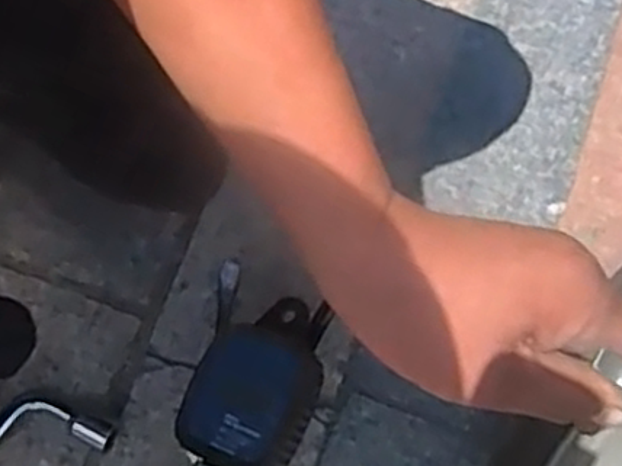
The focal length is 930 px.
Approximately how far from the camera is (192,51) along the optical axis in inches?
13.18

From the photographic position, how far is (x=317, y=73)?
0.340 metres

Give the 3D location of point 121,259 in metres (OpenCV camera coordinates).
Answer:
(-0.148, 0.020, 0.715)

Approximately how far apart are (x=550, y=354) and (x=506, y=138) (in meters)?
0.439

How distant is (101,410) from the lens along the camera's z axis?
0.675 metres

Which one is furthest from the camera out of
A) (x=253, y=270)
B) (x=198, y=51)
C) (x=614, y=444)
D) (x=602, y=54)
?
(x=602, y=54)

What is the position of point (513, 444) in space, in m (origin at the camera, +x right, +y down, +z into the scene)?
(0.151, 0.159, 0.703)

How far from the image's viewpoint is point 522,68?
0.796m

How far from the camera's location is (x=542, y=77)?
0.793 m

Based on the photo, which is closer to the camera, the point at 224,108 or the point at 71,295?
the point at 224,108

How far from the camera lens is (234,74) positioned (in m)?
0.335

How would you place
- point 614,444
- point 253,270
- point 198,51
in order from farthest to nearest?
1. point 253,270
2. point 614,444
3. point 198,51

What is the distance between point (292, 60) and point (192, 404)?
304mm

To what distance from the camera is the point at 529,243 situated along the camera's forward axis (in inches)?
14.27

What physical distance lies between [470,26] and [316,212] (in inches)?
19.53

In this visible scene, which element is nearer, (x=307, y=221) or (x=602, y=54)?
(x=307, y=221)

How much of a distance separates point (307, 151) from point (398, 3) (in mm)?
491

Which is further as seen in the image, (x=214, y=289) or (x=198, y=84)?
(x=214, y=289)

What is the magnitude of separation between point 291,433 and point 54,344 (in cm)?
22.4

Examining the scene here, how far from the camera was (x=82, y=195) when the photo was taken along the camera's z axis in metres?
0.731

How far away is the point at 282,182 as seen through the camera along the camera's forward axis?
356mm

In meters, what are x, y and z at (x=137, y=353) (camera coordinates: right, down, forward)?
(-0.130, 0.091, 0.690)

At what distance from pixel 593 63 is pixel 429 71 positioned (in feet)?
0.462
